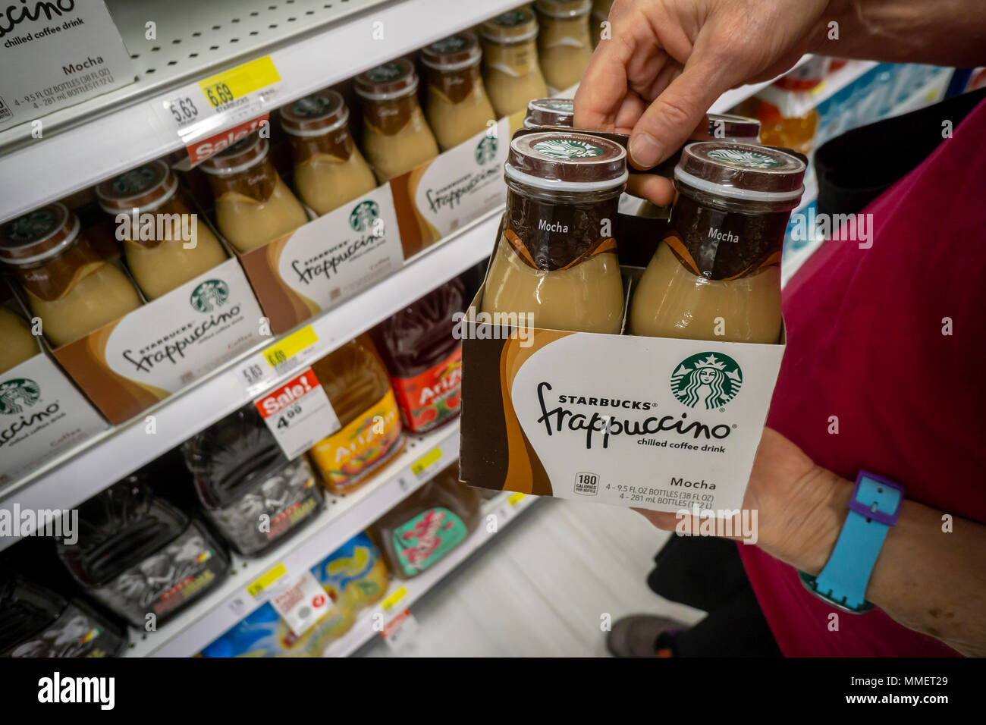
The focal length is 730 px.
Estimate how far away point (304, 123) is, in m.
0.44
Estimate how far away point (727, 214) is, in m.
0.29
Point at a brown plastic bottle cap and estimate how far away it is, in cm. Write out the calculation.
Location: (742, 171)
Edge pixels: (679, 163), (804, 179)
Size in pixels = √((804 − 679)² + (179 − 163)²) = 126 px
Physical size ≈ 5.0 cm
Depth = focal length × physical size / size in pixels = 730 × 5.0 / 126 = 29.0 cm
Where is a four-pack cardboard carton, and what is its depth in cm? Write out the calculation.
Location: (613, 415)
Edge pixels: (463, 400), (761, 427)
Size in pixels = √((761 − 463)² + (427 − 400)²) = 299 px
Physical size ≈ 13.3 cm
Depth = focal length × physical size / size in pixels = 730 × 13.3 / 299 = 32.5 cm
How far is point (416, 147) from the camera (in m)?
0.49
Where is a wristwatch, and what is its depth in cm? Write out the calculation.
Location: (858, 544)
Edge pixels: (833, 606), (886, 478)
Size in pixels = √((886 − 833)² + (606 − 478)²) = 139 px
Physical size ≈ 6.6 cm
Depth = focal length × physical size / size in pixels = 730 × 6.6 / 139 = 34.7 cm
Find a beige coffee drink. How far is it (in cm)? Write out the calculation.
Location: (559, 235)
Edge pixels: (555, 327), (565, 134)
Size in pixels = √((565 − 555)² + (327 − 134)²) = 193 px
Physical size ≈ 8.2 cm
Depth = focal length × physical size / size in pixels = 730 × 8.2 / 193 = 31.0 cm
